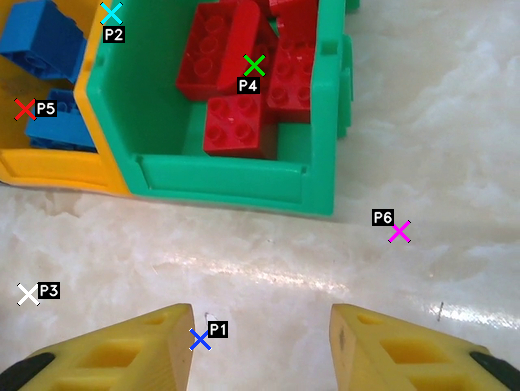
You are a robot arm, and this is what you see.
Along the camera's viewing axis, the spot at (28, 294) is 9.6 inches out.
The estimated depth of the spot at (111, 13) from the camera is 6.4 inches.
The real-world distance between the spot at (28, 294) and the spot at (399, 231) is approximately 10.6 inches.
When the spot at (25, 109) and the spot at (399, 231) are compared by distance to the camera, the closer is the spot at (399, 231).
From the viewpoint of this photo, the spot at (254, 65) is 7.4 inches away.
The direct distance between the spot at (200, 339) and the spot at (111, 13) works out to 7.4 inches.
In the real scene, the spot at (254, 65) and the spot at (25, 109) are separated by 7.0 inches, point to point.
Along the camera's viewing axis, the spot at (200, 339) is 7.6 inches out.
